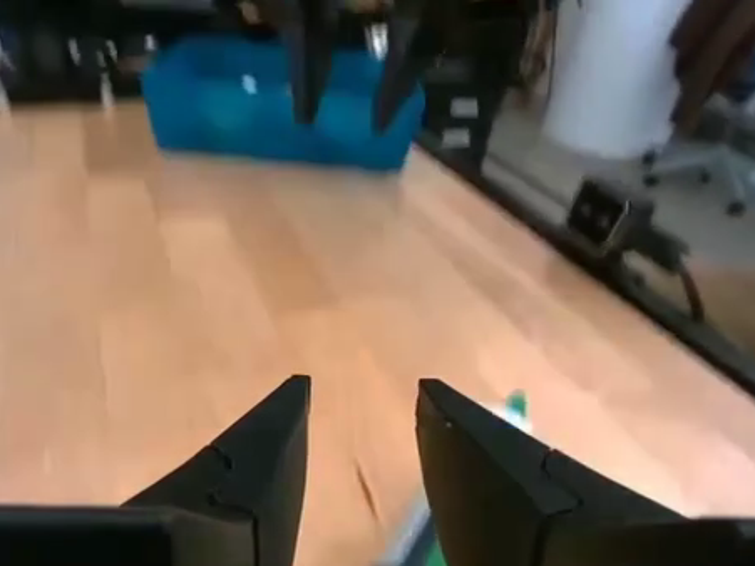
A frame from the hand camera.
The forward distance from the fingertips along the approach axis to the blue basket at column 240, row 114 is 417 mm.
Taken left-right from the claw, the blue basket at column 240, row 114 is located 74 mm left.
The gripper's vertical error to the blue basket at column 240, row 114, expressed in its own frame, is 52 mm up.
